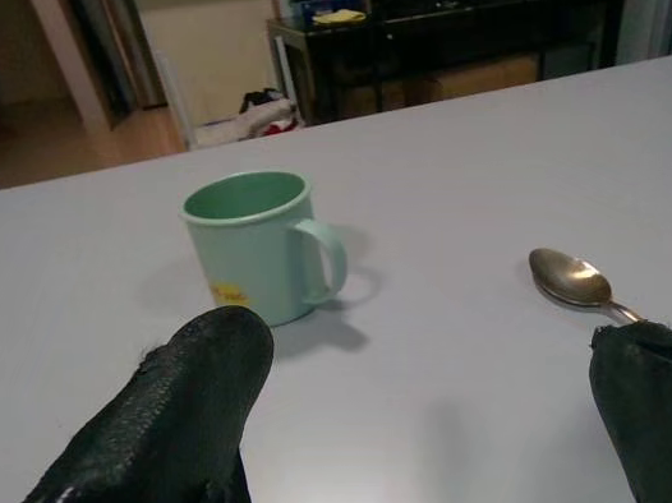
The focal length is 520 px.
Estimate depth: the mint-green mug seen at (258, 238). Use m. 0.287 metres
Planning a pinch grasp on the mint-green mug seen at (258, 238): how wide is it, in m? 0.077 metres
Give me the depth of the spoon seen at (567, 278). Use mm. 323 millimetres
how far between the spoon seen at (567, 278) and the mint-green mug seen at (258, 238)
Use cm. 18.7 centimetres
